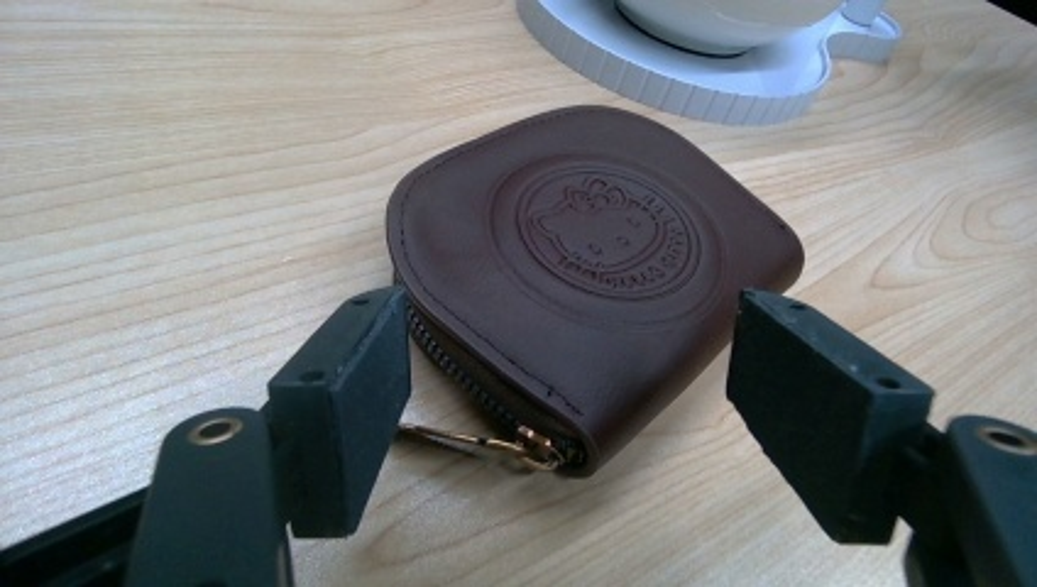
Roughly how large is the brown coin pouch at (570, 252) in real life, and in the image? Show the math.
Physical size: about 8.6 cm
Edge pixels: (463, 145), (693, 375)
Size in pixels = sqrt((693 - 463)^2 + (375 - 145)^2) = 325 px
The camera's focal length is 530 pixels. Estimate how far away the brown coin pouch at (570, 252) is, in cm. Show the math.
Depth = focal length * physical size / size in pixels = 530 * 8.6 / 325 = 14.0 cm
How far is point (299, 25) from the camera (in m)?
0.220
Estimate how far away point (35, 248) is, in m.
0.131
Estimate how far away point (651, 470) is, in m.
0.129
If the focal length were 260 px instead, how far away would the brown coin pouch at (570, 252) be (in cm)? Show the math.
Depth = focal length * physical size / size in pixels = 260 * 8.6 / 325 = 6.9 cm
